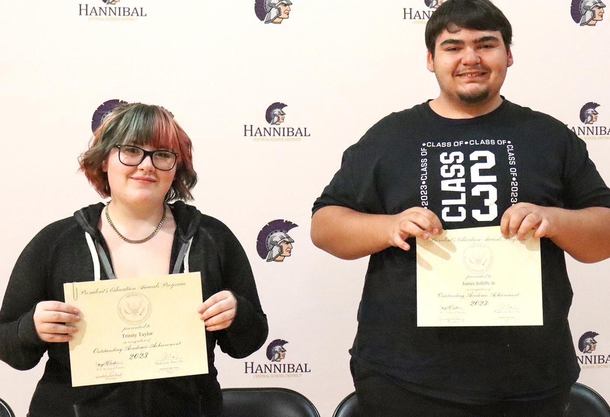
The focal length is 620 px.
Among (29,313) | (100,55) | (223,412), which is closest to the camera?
(29,313)

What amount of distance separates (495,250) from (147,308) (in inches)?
35.8

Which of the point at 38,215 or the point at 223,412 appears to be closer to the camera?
the point at 223,412

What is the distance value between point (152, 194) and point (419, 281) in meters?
0.75

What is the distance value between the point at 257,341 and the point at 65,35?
1.83m

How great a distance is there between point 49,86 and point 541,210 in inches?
87.6

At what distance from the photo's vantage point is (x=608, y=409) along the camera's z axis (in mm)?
2008

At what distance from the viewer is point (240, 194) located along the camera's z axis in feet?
9.49

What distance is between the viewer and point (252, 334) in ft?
5.69

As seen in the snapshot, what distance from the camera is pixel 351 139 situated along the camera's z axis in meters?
2.93

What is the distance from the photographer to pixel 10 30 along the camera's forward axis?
110 inches

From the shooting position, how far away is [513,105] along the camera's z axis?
5.86 ft

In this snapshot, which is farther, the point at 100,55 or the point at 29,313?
the point at 100,55

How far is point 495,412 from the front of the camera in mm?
1604

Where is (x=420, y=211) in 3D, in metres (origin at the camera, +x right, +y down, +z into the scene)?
(0.30, 0.01, 1.59)

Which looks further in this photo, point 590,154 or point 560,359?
point 590,154

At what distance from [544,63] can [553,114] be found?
249 mm

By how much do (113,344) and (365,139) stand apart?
0.90m

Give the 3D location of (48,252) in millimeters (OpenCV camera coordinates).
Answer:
(-685, 119, 1652)

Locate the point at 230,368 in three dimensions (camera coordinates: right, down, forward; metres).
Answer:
(-0.35, 0.76, 2.91)

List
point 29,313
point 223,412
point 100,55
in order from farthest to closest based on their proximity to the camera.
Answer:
point 100,55, point 223,412, point 29,313

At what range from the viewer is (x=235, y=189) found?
9.48 feet

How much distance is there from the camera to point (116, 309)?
158cm
